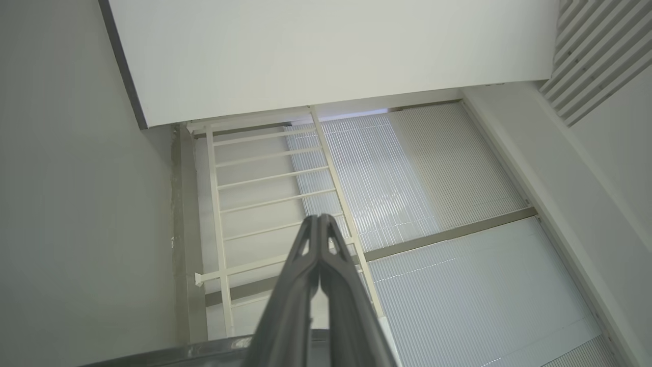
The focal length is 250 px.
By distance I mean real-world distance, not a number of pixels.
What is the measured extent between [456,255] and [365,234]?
0.509 meters

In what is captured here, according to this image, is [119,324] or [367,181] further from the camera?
[367,181]

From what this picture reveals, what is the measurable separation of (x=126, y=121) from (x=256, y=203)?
28.08 inches

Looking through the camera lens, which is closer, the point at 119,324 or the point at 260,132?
the point at 119,324

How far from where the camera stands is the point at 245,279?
4.025 ft

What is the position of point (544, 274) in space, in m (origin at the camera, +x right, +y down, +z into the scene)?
(1.227, 0.534, 1.311)

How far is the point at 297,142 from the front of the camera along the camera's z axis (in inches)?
62.05

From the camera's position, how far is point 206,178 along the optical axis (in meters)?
1.495

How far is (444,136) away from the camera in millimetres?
1634

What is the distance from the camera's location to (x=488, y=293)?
126.5cm

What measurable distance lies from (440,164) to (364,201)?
560 mm

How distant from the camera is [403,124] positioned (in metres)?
1.672

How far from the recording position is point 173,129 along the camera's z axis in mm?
1508

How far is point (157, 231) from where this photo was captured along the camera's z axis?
1134mm

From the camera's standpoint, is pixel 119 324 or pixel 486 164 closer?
pixel 119 324

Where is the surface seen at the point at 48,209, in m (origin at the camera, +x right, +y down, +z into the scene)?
(-0.736, 0.081, 0.623)

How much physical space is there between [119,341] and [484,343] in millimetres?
1527
